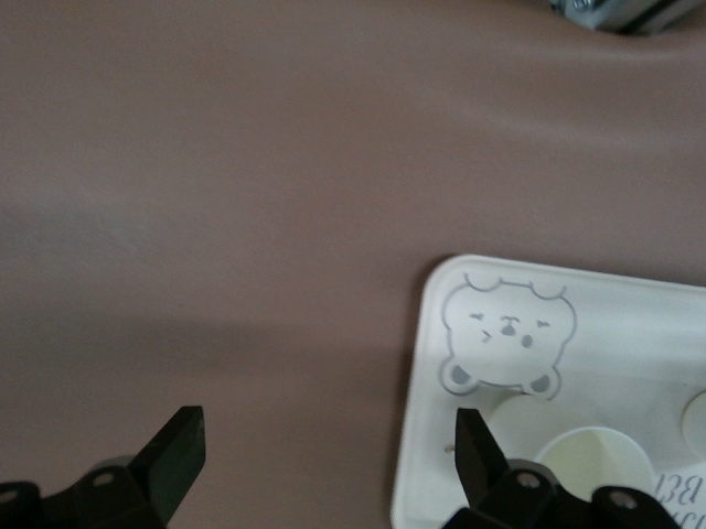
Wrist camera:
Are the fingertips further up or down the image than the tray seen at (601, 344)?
down
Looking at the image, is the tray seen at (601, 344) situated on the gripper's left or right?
right
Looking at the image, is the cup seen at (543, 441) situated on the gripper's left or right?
right
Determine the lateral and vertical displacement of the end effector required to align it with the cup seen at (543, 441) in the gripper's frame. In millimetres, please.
124 mm to the right, then 50 mm down
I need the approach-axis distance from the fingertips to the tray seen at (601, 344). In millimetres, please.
about 157 mm
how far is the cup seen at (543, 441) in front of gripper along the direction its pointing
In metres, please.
about 0.090 m
